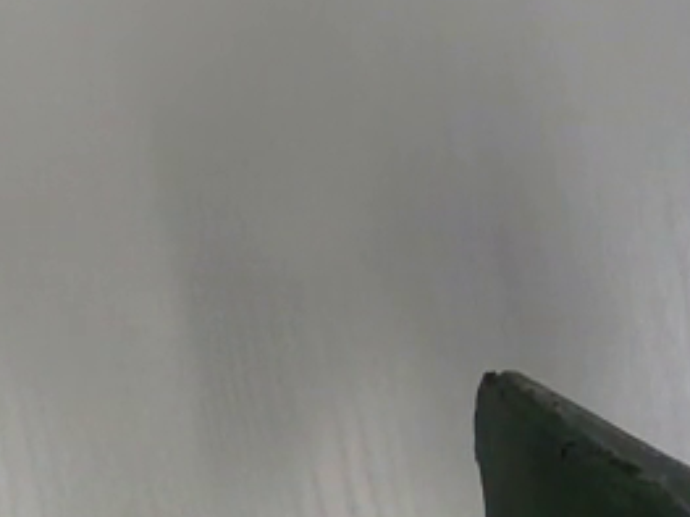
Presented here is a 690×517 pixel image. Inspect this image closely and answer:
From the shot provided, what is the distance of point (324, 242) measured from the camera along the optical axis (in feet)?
0.802

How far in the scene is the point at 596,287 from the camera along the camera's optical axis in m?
0.236

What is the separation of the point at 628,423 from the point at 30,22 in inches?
6.14

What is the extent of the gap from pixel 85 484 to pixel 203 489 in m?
0.028

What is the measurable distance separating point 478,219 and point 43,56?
10.5 cm

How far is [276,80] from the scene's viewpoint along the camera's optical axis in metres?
0.245

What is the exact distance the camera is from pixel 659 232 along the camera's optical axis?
0.767 feet

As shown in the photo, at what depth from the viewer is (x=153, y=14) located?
250mm

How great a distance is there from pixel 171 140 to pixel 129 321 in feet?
0.137

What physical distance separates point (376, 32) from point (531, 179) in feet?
0.145

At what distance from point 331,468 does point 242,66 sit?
8.9 cm

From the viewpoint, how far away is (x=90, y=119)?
9.96 inches

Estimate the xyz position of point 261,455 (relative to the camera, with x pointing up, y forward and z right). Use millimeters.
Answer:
(-43, 247, -19)

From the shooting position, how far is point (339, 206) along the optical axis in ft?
0.800

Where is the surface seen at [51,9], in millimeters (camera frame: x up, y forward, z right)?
(58, 254, -68)

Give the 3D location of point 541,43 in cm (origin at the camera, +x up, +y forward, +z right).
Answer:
(4.3, 23.6, 3.8)

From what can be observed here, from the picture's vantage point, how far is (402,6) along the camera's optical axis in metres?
0.241

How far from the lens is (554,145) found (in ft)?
0.776
